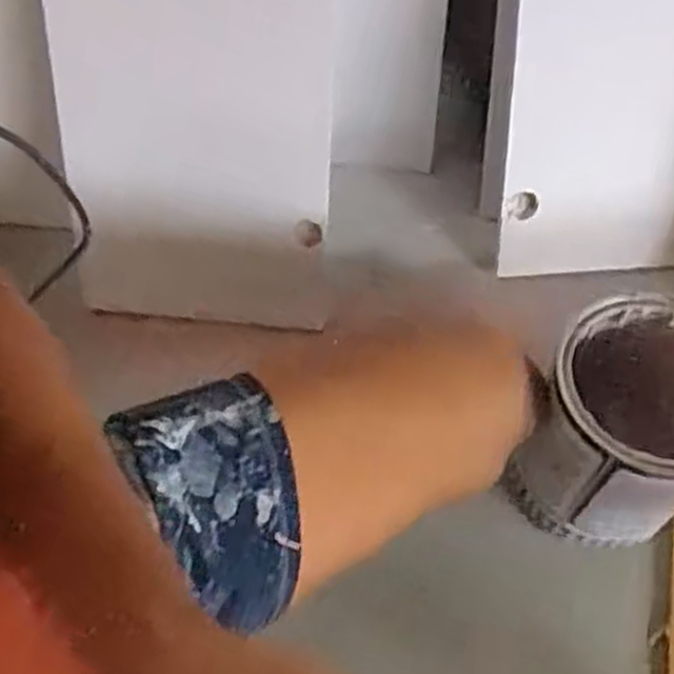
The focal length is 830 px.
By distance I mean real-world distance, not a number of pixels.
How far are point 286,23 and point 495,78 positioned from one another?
26.1 cm

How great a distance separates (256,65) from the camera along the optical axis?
3.405 feet

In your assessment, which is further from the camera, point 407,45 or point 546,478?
point 407,45

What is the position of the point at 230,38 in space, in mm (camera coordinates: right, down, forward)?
(-133, -372, 1026)

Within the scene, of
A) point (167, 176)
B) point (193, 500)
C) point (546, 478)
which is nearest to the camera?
point (193, 500)

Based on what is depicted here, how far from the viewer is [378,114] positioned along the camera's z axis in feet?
3.383

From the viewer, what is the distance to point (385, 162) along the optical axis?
3.484 ft

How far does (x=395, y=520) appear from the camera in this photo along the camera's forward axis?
0.632 metres

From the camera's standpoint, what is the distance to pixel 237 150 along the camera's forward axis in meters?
1.105

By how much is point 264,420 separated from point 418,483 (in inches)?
5.44

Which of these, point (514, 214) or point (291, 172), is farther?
point (291, 172)

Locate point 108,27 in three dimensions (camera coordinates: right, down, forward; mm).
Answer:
(-294, -399, 1061)

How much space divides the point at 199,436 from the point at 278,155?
604mm

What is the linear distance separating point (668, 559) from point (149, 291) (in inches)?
23.87

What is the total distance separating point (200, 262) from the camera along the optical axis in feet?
3.081

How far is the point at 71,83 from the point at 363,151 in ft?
1.358

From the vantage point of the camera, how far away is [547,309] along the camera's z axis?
38.35 inches

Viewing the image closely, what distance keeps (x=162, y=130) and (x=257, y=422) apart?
0.678m

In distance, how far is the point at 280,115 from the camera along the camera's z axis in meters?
1.058

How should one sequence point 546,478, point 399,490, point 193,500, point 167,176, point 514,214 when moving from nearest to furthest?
point 193,500 → point 399,490 → point 546,478 → point 514,214 → point 167,176

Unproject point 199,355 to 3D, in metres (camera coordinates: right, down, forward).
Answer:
(-0.154, 0.020, 0.936)

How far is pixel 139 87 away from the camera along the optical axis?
1105mm

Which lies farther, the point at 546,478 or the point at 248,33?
the point at 248,33
